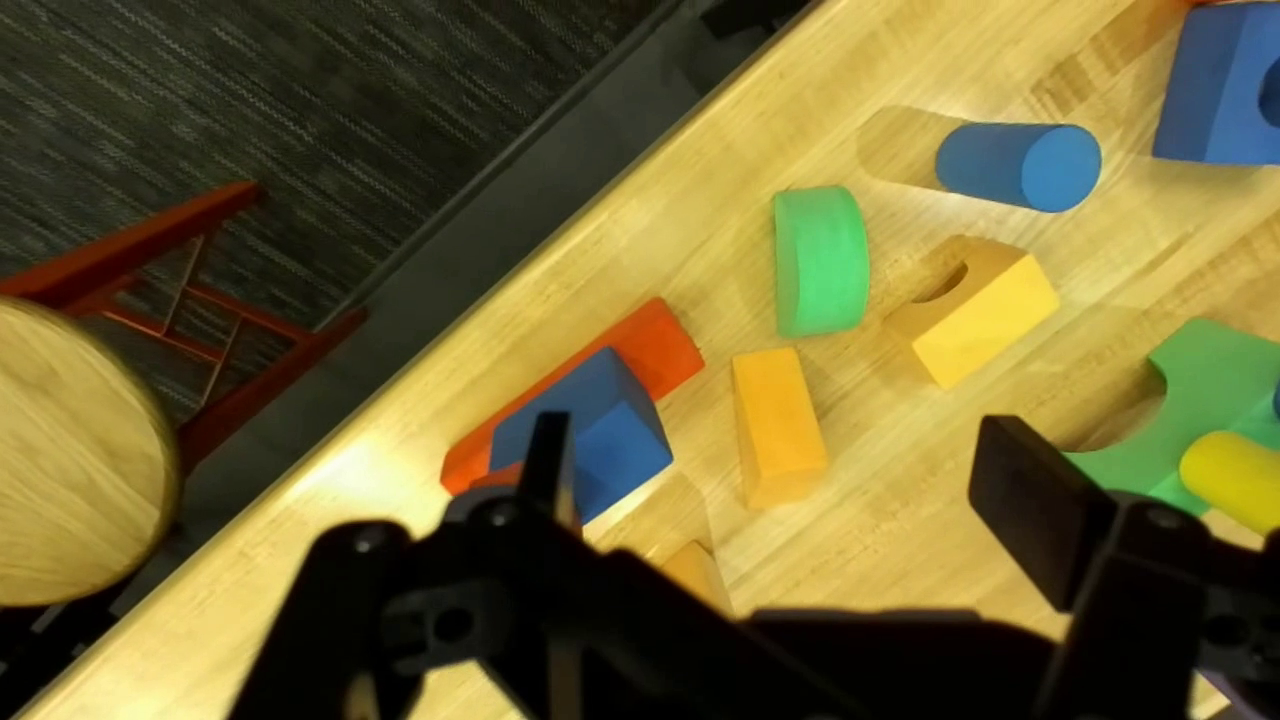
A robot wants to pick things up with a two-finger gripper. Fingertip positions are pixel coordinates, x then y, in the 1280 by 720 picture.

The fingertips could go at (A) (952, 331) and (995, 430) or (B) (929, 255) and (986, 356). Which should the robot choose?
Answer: B

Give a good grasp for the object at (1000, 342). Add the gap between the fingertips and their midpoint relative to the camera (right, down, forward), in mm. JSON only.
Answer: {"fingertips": [[904, 369], [1012, 242]], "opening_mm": 90, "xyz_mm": [178, -30, 413]}

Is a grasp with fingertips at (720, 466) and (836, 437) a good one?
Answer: Yes

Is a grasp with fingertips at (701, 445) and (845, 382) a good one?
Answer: Yes

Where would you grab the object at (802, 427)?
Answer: [[726, 452], [829, 433]]

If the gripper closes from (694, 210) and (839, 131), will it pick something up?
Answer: No

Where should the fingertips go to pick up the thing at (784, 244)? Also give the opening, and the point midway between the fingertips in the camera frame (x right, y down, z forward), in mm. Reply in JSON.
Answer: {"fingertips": [[744, 306], [882, 228]], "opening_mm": 84, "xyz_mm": [93, -50, 394]}

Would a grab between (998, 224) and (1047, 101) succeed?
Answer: Yes

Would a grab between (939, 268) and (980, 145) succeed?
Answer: No

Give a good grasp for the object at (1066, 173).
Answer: [[1002, 225], [1039, 97]]

